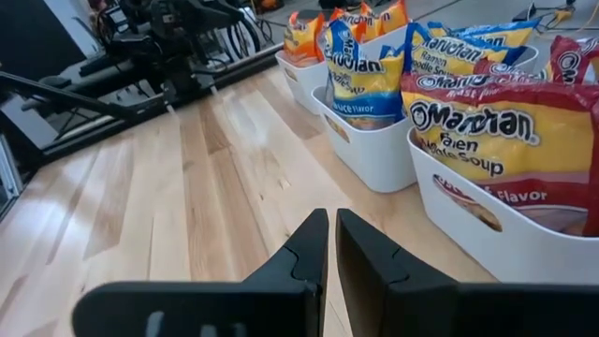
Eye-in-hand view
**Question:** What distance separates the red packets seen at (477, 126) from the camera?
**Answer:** 173 mm

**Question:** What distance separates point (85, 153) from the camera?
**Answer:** 641 mm

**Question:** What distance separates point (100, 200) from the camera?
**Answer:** 463 mm

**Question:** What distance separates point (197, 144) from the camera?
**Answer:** 511 mm

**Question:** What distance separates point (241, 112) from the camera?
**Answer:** 560 mm

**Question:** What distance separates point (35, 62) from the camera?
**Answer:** 3489 mm

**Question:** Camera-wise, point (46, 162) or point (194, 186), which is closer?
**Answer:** Point (194, 186)

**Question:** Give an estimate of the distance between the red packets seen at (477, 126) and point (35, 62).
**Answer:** 4807 mm

